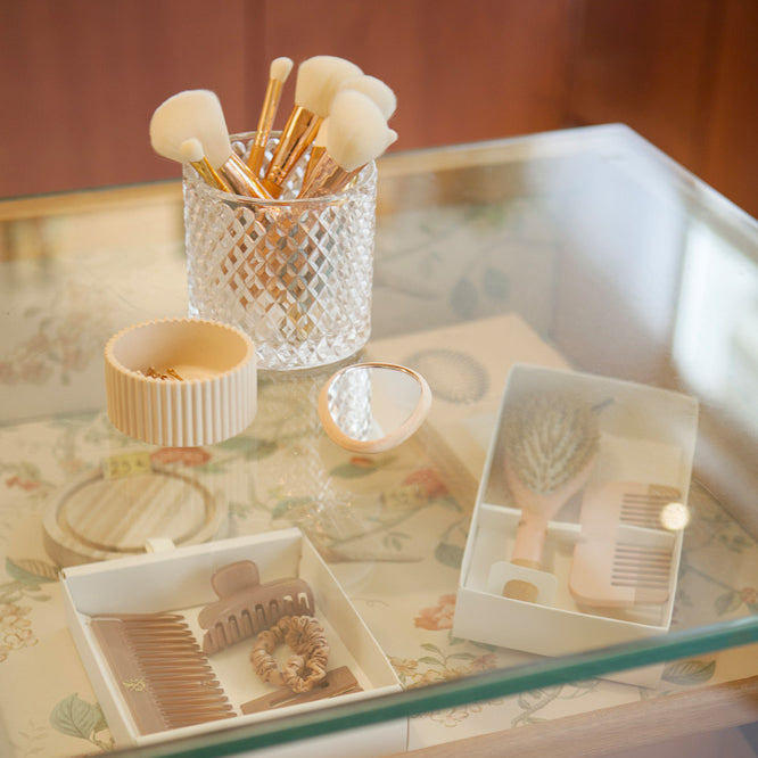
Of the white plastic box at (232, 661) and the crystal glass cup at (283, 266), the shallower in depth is the white plastic box.
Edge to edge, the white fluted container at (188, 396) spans 7.4 cm.
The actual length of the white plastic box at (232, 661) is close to 15.7 cm.
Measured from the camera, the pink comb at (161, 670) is 73.1 cm away.
